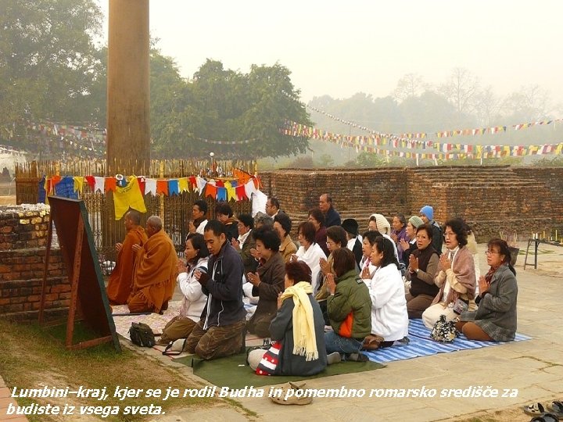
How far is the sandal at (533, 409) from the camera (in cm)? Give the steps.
Edges: (524, 412), (543, 406)
Actual size ≈ 14.3 cm
Size in the image = √((543 − 524)² + (412 − 406)²) = 20 px
Focal length ≈ 750 px
Depth = focal length × actual size / size in the image = 750 × 14.3 / 20 = 536.2 cm
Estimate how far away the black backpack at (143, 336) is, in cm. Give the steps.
Edges: (129, 335), (155, 335)
Actual size ≈ 24.8 cm
Size in the image = 155 − 129 = 26 px
Depth = focal length × actual size / size in the image = 750 × 24.8 / 26 = 715.4 cm
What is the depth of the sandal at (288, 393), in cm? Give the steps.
Edges: (269, 398), (313, 398)
Actual size ≈ 32.1 cm
Size in the image = 313 − 269 = 44 px
Depth = focal length × actual size / size in the image = 750 × 32.1 / 44 = 547.2 cm
